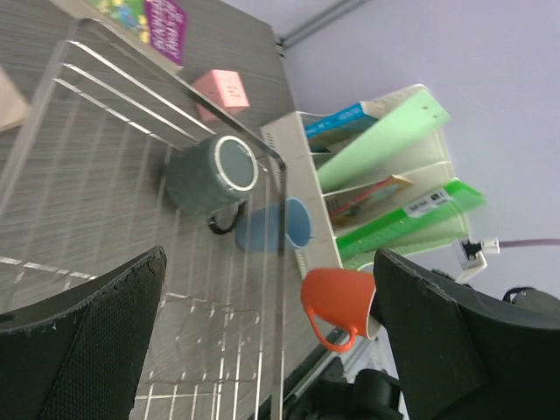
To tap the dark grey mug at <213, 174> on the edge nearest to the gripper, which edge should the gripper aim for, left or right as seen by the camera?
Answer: right
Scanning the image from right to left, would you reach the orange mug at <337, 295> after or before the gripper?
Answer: before
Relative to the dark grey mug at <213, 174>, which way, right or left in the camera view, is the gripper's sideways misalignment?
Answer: right
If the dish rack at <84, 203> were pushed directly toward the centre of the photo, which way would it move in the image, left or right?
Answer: right
